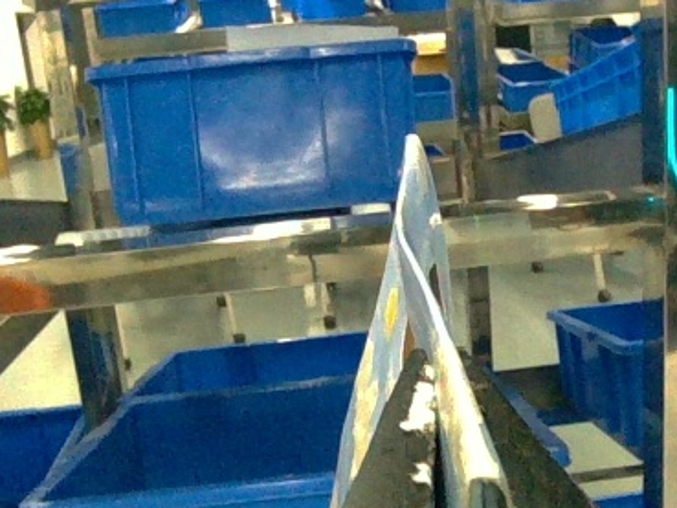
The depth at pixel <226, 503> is 64.0 centimeters.
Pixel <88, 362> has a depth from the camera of 129.4 centimeters.
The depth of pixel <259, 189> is 79.1 centimeters.
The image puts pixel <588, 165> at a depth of 71.3 centimeters.
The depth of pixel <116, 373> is 128.7 centimeters.
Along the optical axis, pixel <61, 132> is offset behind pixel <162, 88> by 38.7 centimeters.
